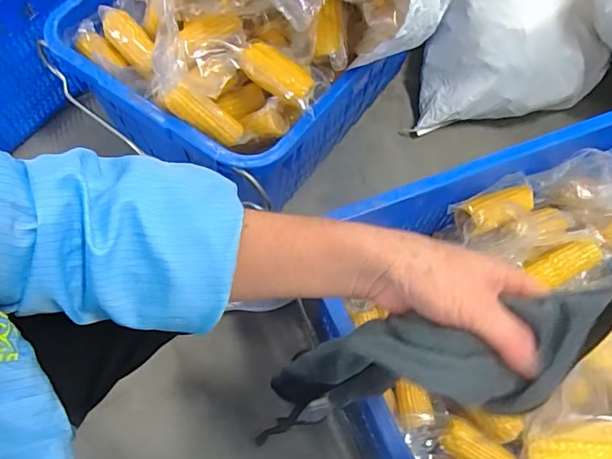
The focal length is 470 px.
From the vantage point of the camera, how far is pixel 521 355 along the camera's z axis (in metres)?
0.300

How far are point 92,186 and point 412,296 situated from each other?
0.743 ft

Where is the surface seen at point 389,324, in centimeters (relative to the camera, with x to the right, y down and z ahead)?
(5.7, 6.7, 33.4)

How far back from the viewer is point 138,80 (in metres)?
0.656

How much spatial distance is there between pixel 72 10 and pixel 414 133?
0.651 m

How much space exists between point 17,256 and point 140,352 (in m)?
0.214

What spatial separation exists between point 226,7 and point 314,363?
44.7 cm

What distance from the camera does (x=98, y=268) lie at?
0.964 ft

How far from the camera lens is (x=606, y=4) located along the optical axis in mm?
839

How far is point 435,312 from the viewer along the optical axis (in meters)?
0.308

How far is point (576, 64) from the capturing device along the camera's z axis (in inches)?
35.87

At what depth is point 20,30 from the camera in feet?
2.432

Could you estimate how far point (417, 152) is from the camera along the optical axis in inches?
40.33

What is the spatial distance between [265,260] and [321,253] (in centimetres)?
3.7

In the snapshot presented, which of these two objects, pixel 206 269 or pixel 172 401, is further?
pixel 172 401

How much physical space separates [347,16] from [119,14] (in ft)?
1.060

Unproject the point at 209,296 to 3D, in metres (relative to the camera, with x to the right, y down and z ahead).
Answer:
(-0.065, 0.045, 0.313)

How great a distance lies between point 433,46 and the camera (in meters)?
0.959

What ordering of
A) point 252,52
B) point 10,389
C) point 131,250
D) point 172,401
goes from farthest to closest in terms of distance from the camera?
point 172,401
point 252,52
point 131,250
point 10,389

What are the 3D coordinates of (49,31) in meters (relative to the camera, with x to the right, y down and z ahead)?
(-0.375, -0.288, 0.676)

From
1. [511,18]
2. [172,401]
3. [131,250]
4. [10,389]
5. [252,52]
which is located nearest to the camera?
[10,389]

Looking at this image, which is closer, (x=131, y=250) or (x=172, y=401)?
(x=131, y=250)
